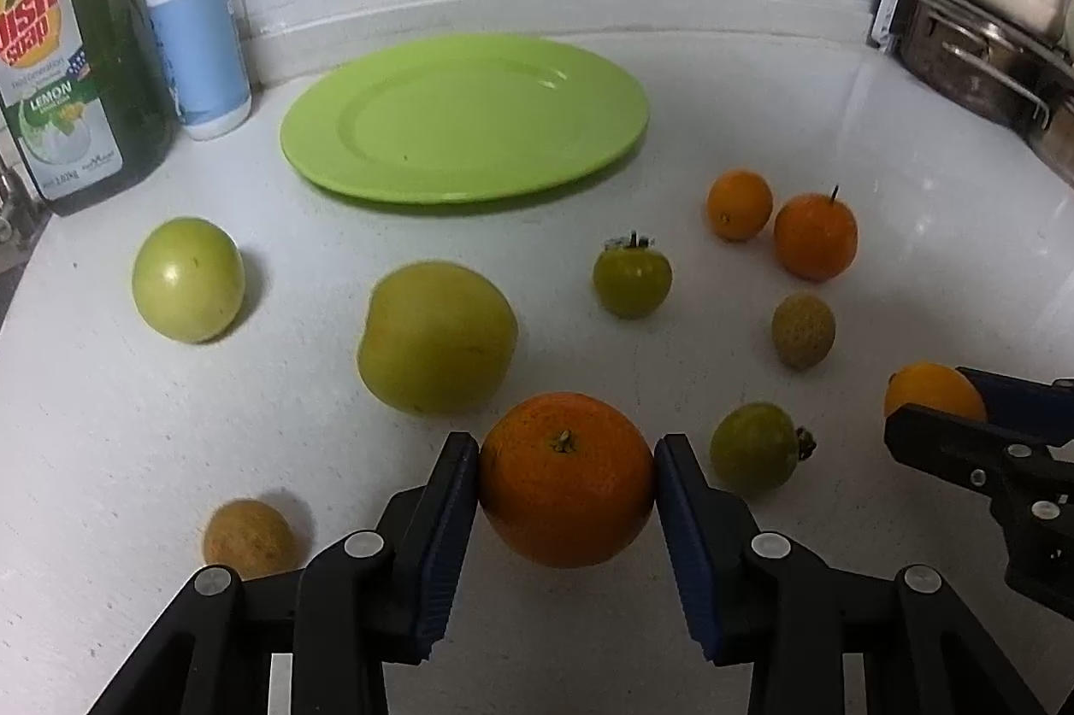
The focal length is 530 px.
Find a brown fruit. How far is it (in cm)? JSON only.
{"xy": [248, 542], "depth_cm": 11.3}
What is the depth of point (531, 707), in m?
0.111
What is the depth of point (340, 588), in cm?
6.5
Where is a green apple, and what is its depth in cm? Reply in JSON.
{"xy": [188, 291], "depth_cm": 15.8}
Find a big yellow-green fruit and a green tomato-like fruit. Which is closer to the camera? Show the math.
Big yellow-green fruit: pixel (438, 336), depth ≈ 14.3 cm
Green tomato-like fruit: pixel (633, 281), depth ≈ 19.0 cm
Compare the depths: 14.3 < 19.0
Closer to the camera: big yellow-green fruit
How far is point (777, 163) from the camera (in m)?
0.299
